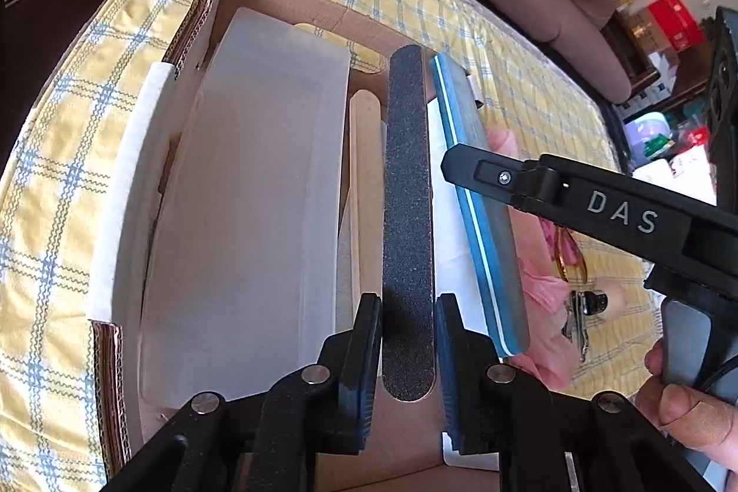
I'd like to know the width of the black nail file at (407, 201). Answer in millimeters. 18 millimeters
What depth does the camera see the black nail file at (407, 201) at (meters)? 0.138 meters
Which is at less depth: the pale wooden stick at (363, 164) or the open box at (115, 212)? The open box
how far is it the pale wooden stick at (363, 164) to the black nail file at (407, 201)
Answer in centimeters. 7.4 centimeters
